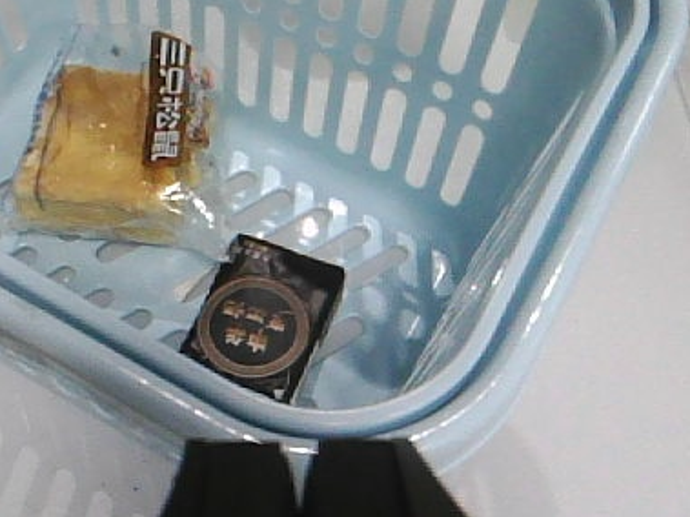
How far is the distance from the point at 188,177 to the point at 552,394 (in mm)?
195

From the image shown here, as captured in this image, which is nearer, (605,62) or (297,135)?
(605,62)

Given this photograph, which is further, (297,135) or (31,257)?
(297,135)

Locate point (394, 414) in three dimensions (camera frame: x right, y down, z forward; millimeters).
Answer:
(11, 36, 208)

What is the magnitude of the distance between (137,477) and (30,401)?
0.061 metres

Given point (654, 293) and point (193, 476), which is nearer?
point (193, 476)

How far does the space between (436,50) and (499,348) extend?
0.185 metres

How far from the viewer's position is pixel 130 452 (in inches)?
15.26

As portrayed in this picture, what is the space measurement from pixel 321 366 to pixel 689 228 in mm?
209

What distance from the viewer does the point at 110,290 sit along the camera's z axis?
419 mm

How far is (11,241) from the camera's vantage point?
42.5 centimetres

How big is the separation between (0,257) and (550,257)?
0.142m

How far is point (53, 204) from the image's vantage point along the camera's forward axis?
39.5cm

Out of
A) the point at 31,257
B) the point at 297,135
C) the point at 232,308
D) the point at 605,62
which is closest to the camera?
the point at 605,62

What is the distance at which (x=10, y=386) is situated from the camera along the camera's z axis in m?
0.397

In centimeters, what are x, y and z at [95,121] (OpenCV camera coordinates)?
(-11.5, -6.3, 40.7)

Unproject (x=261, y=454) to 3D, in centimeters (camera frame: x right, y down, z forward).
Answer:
(-1.0, 2.4, 10.8)

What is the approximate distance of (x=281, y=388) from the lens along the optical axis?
1.228 ft

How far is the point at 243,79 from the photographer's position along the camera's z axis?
17.40 inches

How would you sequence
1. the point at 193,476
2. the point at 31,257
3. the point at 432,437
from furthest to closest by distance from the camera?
the point at 31,257 → the point at 432,437 → the point at 193,476

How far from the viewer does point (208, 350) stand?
378mm

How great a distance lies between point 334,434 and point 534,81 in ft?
0.646

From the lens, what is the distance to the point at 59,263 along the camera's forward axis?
42.2cm
